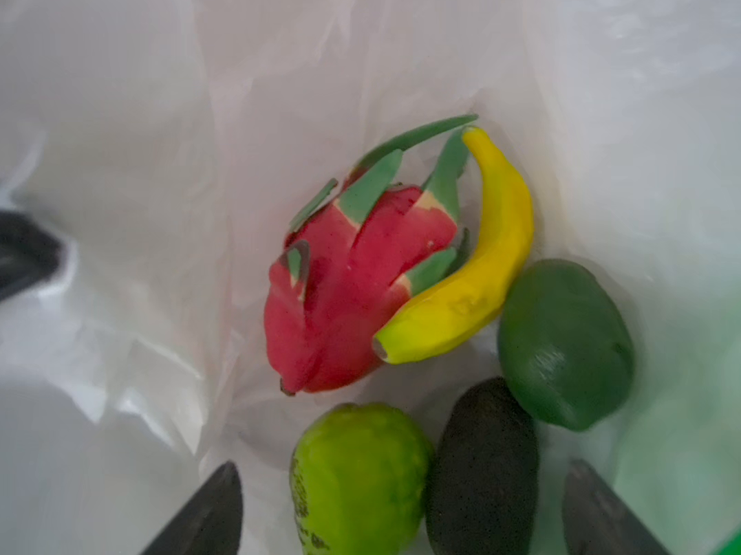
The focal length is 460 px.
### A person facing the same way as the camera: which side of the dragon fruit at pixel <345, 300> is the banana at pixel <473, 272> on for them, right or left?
Right

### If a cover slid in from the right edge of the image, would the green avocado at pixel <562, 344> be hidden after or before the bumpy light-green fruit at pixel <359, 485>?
Before

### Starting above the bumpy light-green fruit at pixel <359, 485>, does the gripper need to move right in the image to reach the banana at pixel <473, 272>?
Yes

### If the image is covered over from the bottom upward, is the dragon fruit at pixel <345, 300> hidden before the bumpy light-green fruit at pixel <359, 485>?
No

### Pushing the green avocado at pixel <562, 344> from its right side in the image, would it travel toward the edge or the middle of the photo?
The middle

